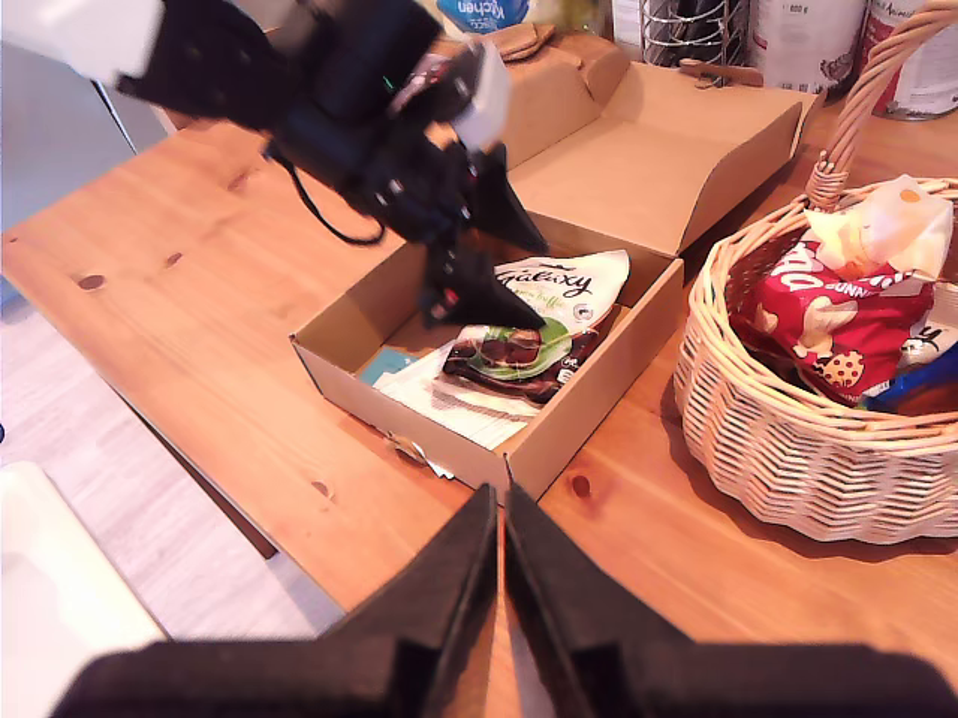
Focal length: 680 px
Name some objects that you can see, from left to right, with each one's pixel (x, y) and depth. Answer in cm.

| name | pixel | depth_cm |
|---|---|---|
| white paper | [419, 386] | 50.3 |
| cardboard box | [606, 151] | 60.5 |
| black wire basket | [714, 32] | 68.2 |
| wicker basket | [806, 461] | 32.2 |
| red snack bag | [844, 338] | 34.9 |

